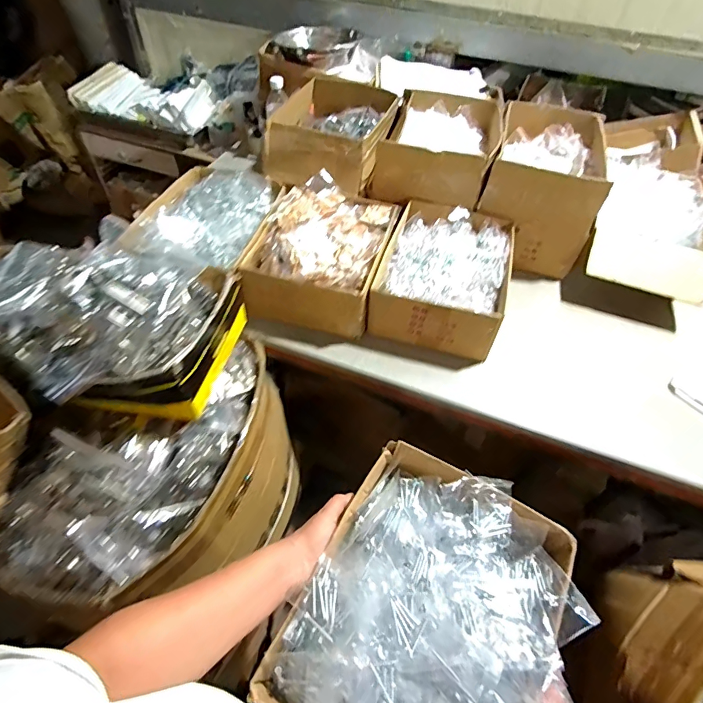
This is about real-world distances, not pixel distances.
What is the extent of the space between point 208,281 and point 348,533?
0.429 metres

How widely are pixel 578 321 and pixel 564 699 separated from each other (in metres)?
0.714

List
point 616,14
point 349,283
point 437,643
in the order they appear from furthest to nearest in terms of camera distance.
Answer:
point 616,14, point 349,283, point 437,643

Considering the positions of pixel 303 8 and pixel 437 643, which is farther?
pixel 303 8

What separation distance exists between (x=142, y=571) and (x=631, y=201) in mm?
1192

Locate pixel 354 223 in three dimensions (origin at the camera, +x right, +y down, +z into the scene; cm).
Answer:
(0.6, -26.5, 88.8)

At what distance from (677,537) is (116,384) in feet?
4.565

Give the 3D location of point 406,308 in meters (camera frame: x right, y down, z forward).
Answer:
(0.101, -0.081, 0.795)

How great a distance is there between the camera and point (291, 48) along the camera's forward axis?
3.841 ft

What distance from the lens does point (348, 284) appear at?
832 mm

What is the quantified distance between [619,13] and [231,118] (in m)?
1.130

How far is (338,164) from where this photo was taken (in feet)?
3.095

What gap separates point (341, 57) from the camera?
1152mm

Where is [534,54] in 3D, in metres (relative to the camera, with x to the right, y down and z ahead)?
(0.504, -0.823, 1.190)

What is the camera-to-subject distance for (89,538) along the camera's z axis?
0.544 meters

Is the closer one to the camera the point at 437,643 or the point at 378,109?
the point at 437,643

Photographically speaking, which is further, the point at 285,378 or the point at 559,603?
the point at 285,378

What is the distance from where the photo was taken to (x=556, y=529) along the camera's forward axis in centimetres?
51.5

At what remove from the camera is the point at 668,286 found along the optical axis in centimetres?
91.0

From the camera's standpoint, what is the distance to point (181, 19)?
55.16 inches

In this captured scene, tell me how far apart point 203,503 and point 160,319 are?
0.850 ft

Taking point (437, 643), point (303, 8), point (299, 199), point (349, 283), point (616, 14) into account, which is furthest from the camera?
point (303, 8)

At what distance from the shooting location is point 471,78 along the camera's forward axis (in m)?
1.244
